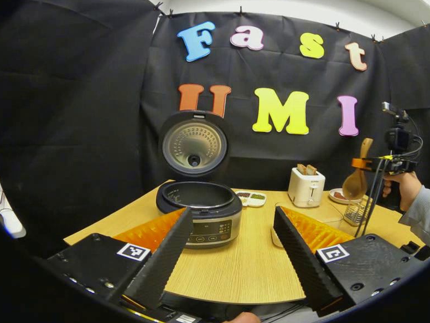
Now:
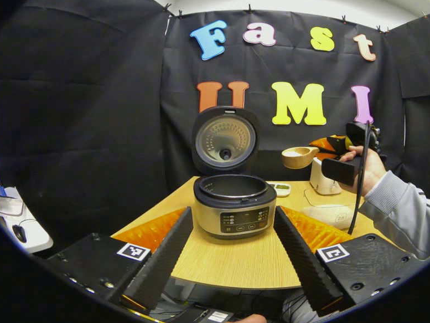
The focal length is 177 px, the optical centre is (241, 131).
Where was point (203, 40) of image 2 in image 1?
[189, 41]
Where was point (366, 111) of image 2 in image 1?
[351, 122]
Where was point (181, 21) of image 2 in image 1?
[171, 20]
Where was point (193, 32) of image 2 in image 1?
[181, 33]
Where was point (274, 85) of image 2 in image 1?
[257, 91]
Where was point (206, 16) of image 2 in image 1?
[195, 16]
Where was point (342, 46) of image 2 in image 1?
[333, 54]
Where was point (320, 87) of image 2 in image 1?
[305, 95]
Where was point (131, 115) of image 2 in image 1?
[110, 113]
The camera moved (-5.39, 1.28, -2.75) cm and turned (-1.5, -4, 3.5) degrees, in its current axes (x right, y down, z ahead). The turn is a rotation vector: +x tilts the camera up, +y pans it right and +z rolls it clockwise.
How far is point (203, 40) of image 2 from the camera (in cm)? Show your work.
Match in image 1: (189, 41)
Lens distortion: too large to triangulate
Depth by eye: about 104.0 cm
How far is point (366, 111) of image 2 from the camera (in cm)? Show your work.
Match in image 1: (351, 122)
Lens distortion: too large to triangulate
Depth by eye: about 90.3 cm
